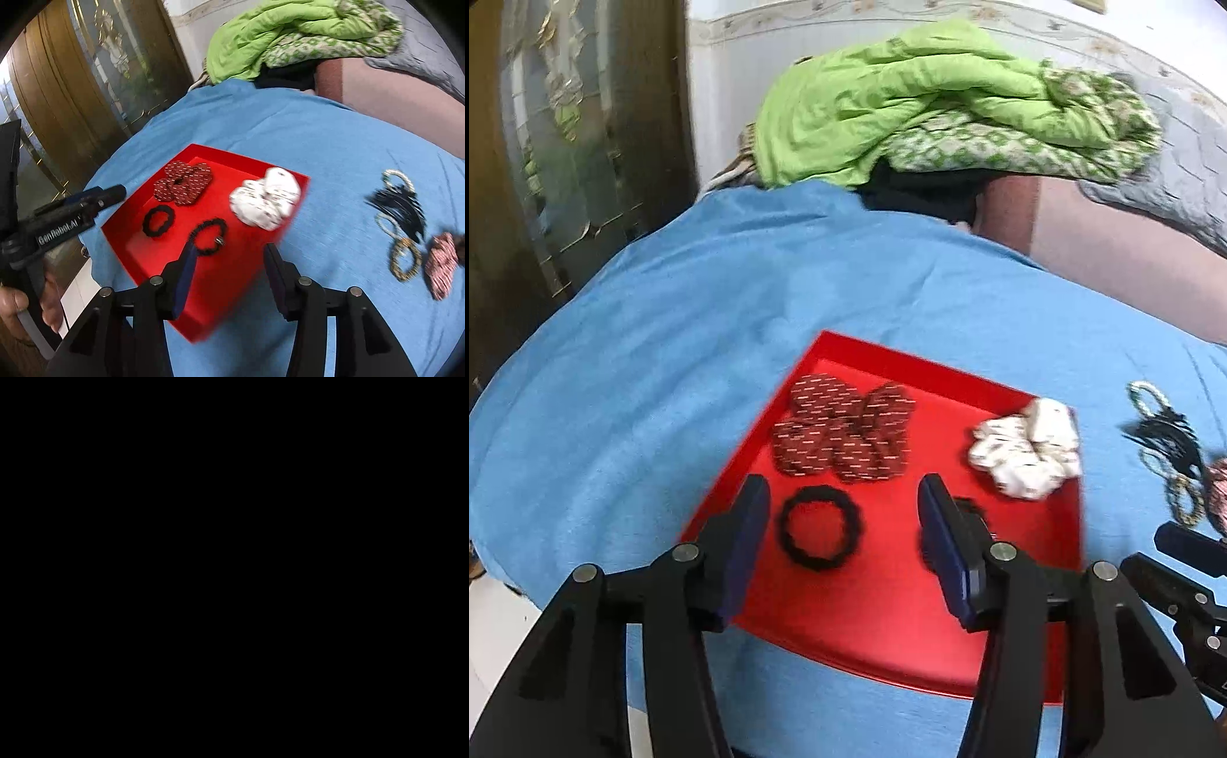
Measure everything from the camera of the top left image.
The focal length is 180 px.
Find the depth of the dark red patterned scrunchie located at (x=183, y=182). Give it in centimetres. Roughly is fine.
27
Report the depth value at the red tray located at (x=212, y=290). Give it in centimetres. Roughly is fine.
18
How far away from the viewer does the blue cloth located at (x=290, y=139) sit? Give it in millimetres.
330
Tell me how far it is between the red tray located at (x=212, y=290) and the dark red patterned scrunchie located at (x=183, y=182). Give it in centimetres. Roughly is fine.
16
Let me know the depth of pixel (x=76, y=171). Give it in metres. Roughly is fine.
0.67
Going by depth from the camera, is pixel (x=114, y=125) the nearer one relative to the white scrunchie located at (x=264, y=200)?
no
